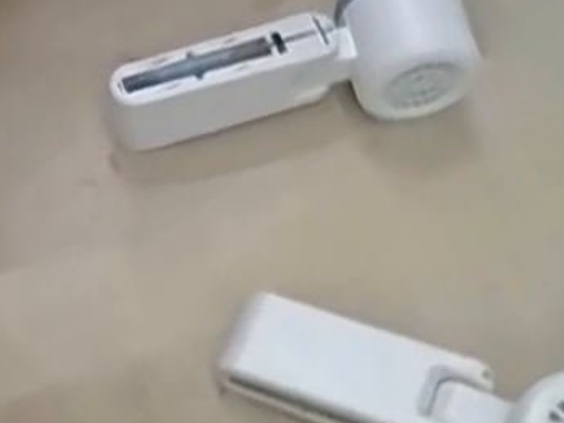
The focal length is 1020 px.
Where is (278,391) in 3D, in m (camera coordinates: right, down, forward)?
(-0.001, 0.070, 0.397)

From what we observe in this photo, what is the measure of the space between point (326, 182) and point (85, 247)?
11.3 centimetres

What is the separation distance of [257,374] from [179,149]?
0.393 ft

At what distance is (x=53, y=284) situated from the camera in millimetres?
430

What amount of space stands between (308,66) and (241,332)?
0.123 m

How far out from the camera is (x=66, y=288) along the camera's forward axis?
43.0 cm

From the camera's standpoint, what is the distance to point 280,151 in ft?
1.551

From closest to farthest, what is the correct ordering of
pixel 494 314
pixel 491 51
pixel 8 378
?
pixel 8 378 < pixel 494 314 < pixel 491 51

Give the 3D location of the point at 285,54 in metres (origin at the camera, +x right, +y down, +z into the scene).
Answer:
(0.001, -0.068, 0.445)

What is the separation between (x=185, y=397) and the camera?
0.405m

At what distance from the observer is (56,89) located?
47.0 centimetres

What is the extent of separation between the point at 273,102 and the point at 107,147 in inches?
3.08

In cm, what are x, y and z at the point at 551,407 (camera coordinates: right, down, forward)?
(10.0, 7.3, 37.8)

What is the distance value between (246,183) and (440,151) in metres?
0.093

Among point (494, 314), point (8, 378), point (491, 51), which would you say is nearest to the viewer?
point (8, 378)

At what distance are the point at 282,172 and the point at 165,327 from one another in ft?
0.306

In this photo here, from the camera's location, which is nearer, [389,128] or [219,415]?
[219,415]

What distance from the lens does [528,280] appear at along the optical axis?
0.455m

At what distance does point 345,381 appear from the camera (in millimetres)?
394

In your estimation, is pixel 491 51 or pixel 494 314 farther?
pixel 491 51

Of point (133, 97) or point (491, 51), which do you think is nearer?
point (133, 97)

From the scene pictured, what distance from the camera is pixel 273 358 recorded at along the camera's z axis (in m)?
0.398

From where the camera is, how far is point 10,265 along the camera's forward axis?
1.420 feet
